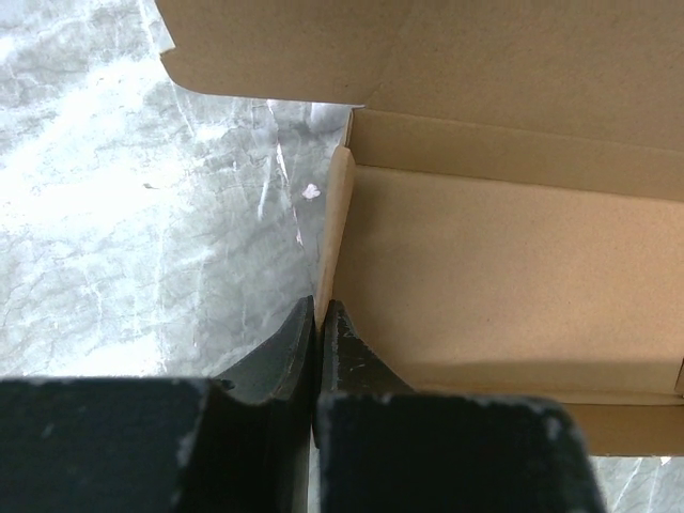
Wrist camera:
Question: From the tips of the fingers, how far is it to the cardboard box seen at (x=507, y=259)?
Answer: The gap from the gripper tips to the cardboard box is around 8.5 cm.

